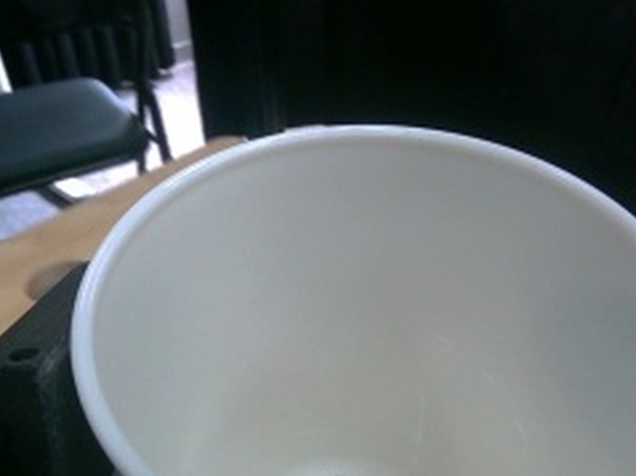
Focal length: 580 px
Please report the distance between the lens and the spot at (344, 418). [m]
0.134
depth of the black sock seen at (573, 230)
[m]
No black sock visible
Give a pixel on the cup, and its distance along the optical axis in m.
(384, 389), 0.129 metres
